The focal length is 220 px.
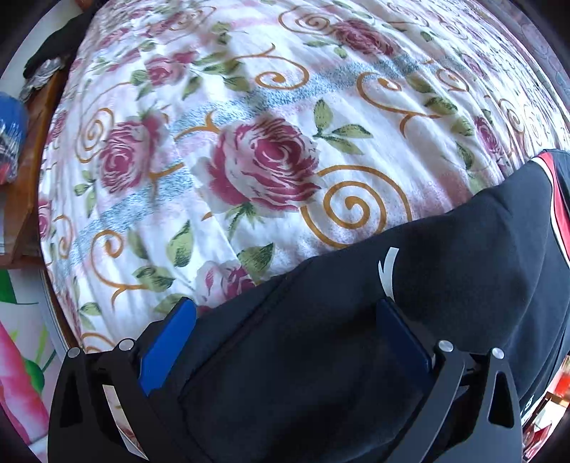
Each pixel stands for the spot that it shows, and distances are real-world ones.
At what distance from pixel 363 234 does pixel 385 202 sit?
4.4cm

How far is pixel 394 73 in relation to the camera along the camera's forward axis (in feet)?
0.761

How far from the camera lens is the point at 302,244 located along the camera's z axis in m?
0.226

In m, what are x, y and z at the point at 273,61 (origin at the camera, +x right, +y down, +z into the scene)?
(-0.018, -0.266, 0.248)

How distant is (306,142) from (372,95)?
0.417 ft

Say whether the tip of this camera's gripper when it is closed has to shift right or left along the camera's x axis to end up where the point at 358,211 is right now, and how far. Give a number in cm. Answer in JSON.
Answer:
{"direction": "right", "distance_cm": 7.9}

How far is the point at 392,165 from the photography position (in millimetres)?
224

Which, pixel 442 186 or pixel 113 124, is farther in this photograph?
pixel 113 124

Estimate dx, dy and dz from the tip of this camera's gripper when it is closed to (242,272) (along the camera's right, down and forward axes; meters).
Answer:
(-0.045, 0.001, 0.097)

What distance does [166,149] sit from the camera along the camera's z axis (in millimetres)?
235

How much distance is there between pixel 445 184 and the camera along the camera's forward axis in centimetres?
21.2

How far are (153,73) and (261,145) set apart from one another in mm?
283

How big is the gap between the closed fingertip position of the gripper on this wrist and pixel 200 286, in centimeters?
13.2

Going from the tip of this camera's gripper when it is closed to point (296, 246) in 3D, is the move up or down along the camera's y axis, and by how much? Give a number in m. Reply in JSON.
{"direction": "up", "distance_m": 0.027}

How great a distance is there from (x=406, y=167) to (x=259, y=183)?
0.174 m

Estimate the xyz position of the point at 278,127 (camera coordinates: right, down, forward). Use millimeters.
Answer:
(-8, -132, 237)

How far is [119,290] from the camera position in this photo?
225 millimetres

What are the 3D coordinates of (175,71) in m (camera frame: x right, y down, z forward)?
(-0.184, -0.281, 0.253)

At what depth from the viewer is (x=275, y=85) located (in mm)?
242

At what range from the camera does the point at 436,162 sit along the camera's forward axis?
0.214 metres

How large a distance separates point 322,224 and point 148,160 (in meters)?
0.236

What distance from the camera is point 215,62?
0.835 feet

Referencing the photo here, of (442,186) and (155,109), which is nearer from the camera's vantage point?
(442,186)

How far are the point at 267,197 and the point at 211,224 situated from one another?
0.219ft
